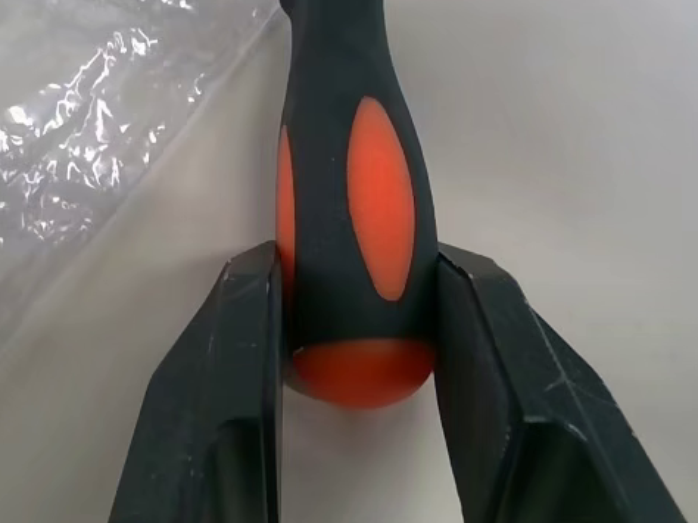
camera range to the screwdriver near (357, 159): 0.086 m
depth at the surface at (90, 143): 0.096 m
the surface at (230, 233)–the surface at (56, 137) distance: 0.034 m
estimated 3D distance, the screwdriver near (357, 159) to the surface at (34, 310): 0.055 m
camera range to the surface at (56, 137): 0.094 m
